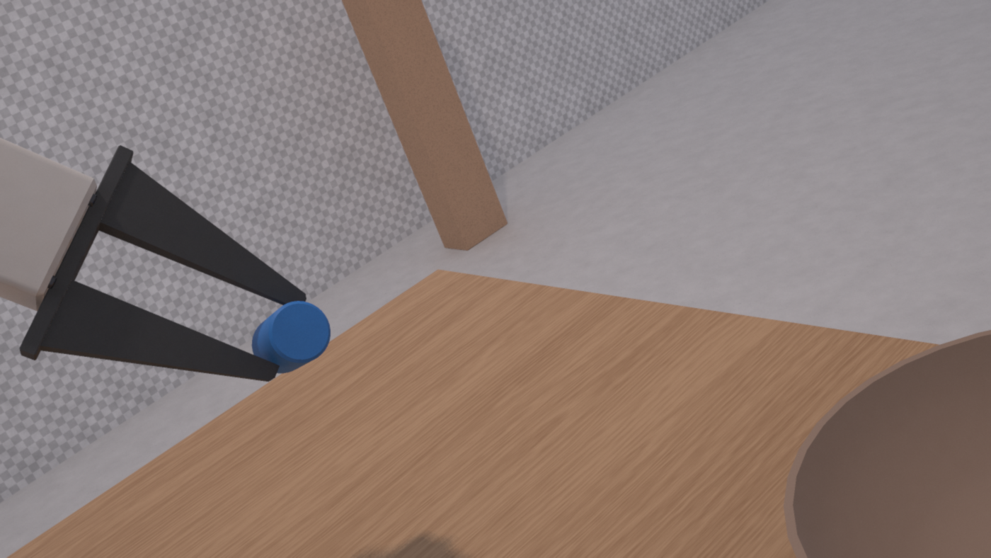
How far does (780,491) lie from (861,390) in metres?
0.062

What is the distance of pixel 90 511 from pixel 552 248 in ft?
8.732

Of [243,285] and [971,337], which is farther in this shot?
[243,285]

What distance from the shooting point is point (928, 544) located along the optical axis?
1.155 ft

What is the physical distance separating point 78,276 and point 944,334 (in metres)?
2.392

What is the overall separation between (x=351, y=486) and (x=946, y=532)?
0.966 feet

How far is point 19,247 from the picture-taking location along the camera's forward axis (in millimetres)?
369

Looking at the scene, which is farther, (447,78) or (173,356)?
(447,78)

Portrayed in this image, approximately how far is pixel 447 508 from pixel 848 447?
0.197 meters

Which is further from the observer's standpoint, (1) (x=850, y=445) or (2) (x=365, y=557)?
(2) (x=365, y=557)

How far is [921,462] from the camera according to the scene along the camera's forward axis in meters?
0.372

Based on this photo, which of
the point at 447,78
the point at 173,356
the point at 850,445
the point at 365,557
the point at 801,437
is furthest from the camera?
the point at 447,78

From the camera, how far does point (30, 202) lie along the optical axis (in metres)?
0.373

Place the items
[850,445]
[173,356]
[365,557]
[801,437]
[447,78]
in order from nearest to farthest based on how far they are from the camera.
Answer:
[850,445]
[173,356]
[801,437]
[365,557]
[447,78]

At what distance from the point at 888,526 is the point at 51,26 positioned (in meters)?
3.121

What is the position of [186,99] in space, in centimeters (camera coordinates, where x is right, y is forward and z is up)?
(-97.9, 328.2, 56.9)

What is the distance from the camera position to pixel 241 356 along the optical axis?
0.407 m

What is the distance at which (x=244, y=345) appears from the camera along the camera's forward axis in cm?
344.9

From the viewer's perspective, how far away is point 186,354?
398 mm

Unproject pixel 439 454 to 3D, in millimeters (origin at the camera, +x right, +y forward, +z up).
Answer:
(-29, 537, -91)

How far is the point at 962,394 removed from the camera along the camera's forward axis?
38.0 cm

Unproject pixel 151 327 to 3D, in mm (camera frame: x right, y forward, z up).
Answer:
(-131, 394, -18)

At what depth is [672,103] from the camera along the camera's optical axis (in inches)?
164.29
